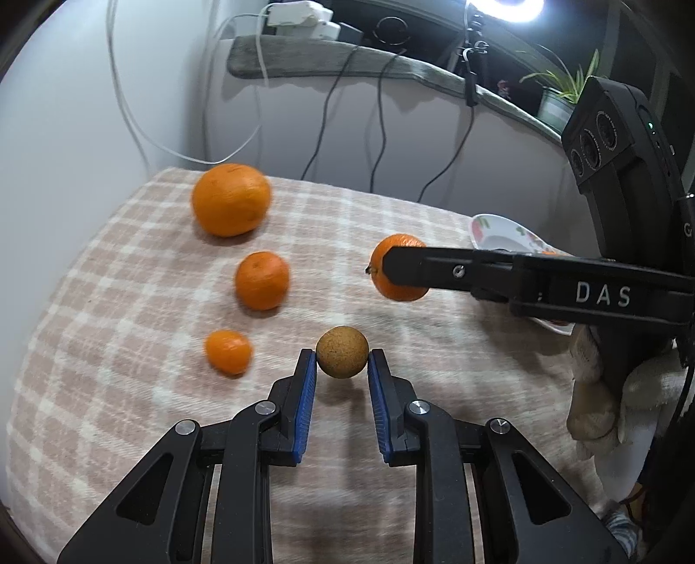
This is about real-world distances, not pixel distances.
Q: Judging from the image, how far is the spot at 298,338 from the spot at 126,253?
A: 7.0 inches.
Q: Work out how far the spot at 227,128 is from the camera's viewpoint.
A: 15.8 inches.
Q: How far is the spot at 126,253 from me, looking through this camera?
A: 7.1 inches.
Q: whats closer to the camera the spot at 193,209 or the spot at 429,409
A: The spot at 429,409.
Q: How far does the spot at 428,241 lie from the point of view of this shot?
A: 10.8 inches.
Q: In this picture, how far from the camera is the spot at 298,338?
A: 6.7 inches.
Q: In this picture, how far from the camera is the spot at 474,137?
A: 16.1 inches.
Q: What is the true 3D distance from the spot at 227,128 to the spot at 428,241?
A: 16.3 inches.
